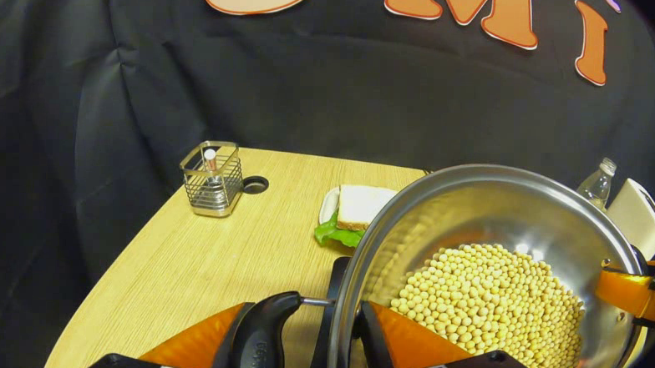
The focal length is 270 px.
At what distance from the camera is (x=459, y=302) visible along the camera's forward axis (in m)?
0.165

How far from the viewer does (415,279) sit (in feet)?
0.630

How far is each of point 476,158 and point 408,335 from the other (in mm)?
628

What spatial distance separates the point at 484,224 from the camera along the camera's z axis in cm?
21.9

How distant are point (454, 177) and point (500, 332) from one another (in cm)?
14.4

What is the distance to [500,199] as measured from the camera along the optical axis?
0.205 metres

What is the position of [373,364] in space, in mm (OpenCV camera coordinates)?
(21, 80, 82)

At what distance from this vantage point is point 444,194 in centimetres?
18.6

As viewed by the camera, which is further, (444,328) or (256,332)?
(444,328)

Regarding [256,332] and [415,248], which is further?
[415,248]

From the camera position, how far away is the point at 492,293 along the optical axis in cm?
17.2

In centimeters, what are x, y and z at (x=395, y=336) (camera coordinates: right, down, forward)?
(3.3, 7.7, 10.0)

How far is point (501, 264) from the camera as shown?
0.193 metres

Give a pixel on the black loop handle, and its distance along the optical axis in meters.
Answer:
(259, 365), 0.082 meters

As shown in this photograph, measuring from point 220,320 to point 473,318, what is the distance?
173mm

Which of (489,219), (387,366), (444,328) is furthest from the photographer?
(489,219)

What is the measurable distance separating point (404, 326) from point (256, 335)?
70 mm

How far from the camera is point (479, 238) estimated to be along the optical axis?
0.219 meters

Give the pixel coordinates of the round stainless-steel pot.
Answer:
(500, 219)
